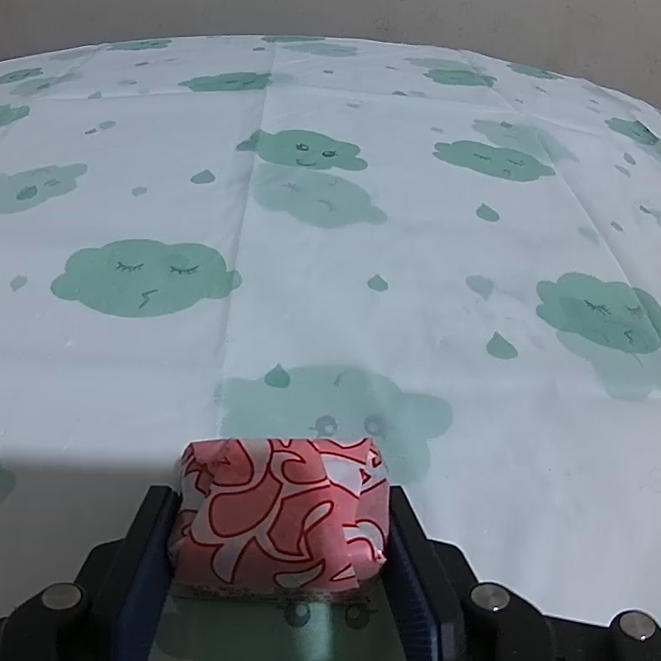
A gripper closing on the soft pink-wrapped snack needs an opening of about 4.3 cm.
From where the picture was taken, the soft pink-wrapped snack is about 9.9 cm away.
